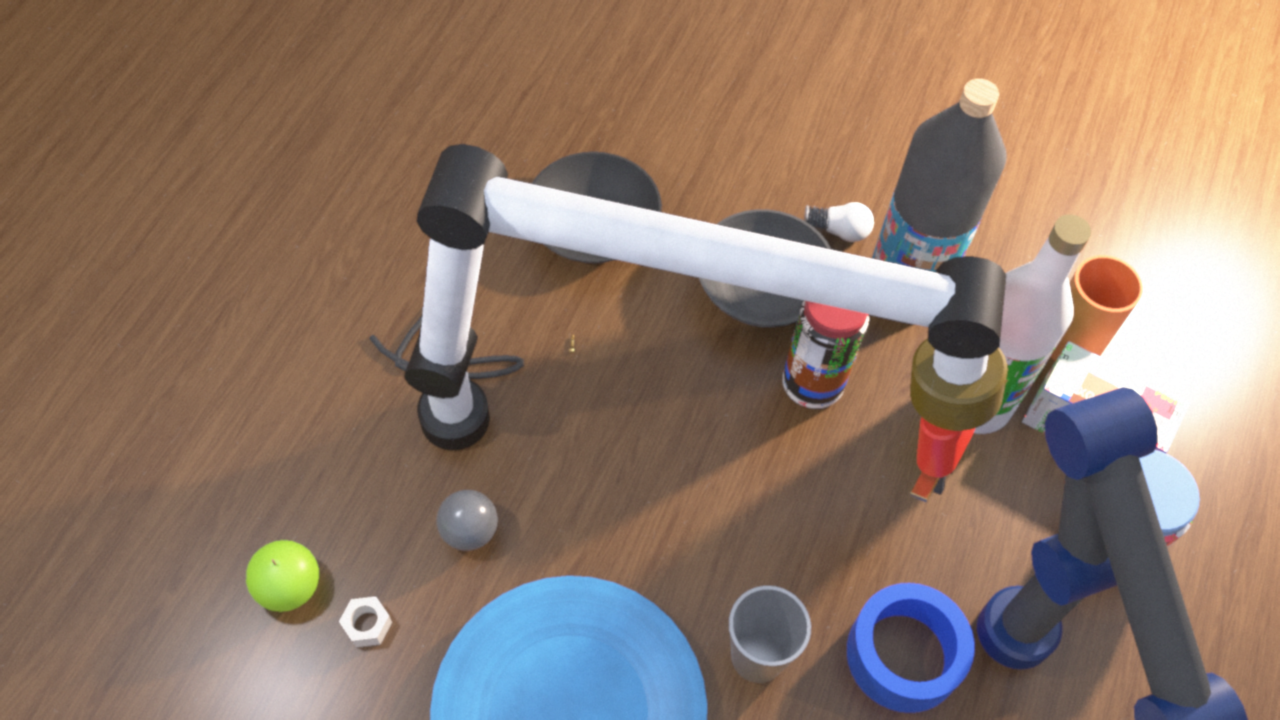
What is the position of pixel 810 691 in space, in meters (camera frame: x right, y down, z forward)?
(0.155, 0.301, 1.124)

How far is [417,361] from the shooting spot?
1.108 meters

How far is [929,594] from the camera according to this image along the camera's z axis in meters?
1.122

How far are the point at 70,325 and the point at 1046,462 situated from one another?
101.2cm

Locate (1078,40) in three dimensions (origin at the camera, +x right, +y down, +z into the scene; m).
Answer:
(0.543, -0.395, 1.534)

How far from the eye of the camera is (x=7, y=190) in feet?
4.509

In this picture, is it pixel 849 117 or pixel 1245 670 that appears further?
pixel 849 117

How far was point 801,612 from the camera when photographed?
1069 millimetres

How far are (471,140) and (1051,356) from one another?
68.6cm

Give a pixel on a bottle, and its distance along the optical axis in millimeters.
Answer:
(944, 183), 1122 millimeters

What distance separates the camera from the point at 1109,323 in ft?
4.011

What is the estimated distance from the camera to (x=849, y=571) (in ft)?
3.877

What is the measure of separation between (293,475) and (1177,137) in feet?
3.515

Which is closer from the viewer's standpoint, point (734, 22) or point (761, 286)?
point (761, 286)

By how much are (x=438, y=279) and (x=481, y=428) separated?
0.272 meters

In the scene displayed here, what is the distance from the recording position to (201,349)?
1281 mm

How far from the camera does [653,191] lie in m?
1.356

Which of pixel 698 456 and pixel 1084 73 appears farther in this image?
pixel 1084 73
